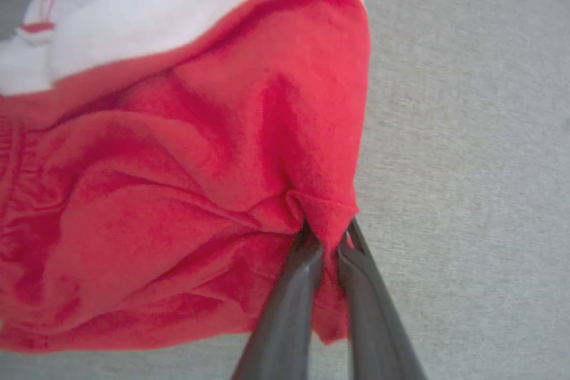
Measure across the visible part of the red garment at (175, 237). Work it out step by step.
Actual size ≈ 13.2 cm
Endpoints: (175, 49), (175, 343)
Size in pixels = 343 - 49 = 294 px
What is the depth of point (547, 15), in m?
0.189
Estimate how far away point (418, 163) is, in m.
0.151
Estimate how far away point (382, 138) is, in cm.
14.7
